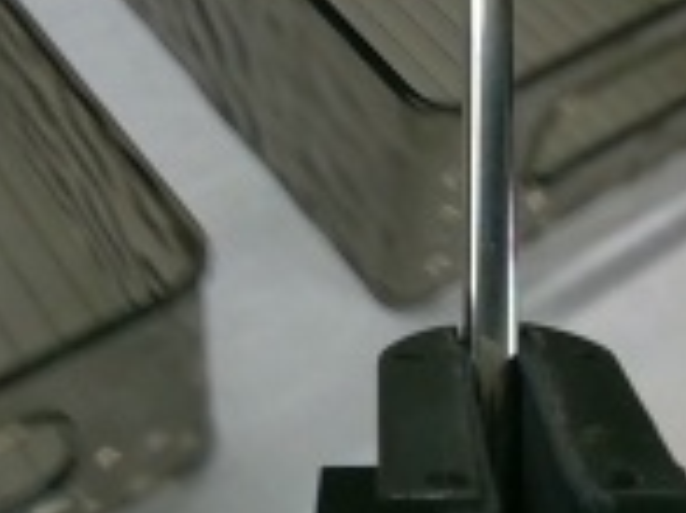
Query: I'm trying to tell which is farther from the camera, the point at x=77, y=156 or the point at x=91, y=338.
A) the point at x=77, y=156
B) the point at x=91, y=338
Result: A
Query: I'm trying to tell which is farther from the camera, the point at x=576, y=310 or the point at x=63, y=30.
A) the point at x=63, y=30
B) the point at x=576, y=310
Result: A
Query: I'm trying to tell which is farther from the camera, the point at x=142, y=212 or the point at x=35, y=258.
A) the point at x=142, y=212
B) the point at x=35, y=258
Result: B
